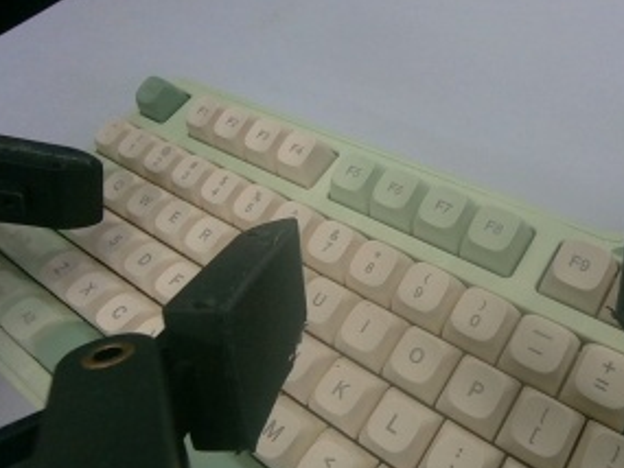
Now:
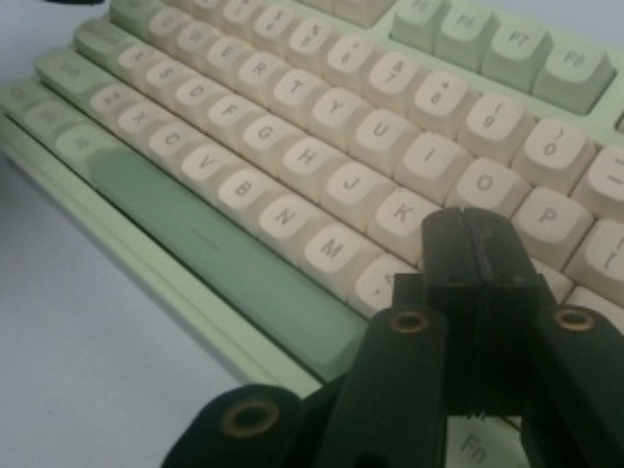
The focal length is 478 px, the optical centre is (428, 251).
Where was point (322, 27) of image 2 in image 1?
[264, 193]
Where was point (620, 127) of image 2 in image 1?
[540, 289]
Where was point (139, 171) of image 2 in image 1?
hidden
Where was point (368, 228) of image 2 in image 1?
[310, 403]
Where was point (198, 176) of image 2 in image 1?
hidden
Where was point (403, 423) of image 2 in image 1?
on the gripper
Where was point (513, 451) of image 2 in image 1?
out of view
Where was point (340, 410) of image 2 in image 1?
on the gripper
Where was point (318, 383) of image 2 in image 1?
out of view
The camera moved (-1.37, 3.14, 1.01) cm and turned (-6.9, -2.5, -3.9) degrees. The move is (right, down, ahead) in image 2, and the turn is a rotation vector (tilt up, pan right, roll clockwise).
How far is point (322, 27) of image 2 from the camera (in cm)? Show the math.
In image 1: (264, 193)
Lens distortion: small
Without the rotation = (264, 193) rotated by (6.9, 2.5, 3.9) degrees = (290, 124)
Parallax in y = 124 - 27 = 97 px
Pixels from centre = 124 - 251 = -127 px
Depth = (focal length * move down - pixels from centre * move ahead) / parallax = (478 * 3.14 - (-127) * 1.01) / 97 = (1500.92 - (-128.27)) / 97 = 1629.19 / 97 = 16.8 cm
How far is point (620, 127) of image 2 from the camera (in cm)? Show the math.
In image 1: (540, 289)
Lens distortion: small
Without the rotation = (540, 289) rotated by (6.9, 2.5, 3.9) degrees = (561, 240)
Parallax in y = 240 - 127 = 113 px
Pixels from centre = 240 - 251 = -11 px
Depth = (focal length * move down - pixels from centre * move ahead) / parallax = (478 * 3.14 - (-11) * 1.01) / 113 = (1500.92 - (-11.11)) / 113 = 1512.03 / 113 = 13.4 cm
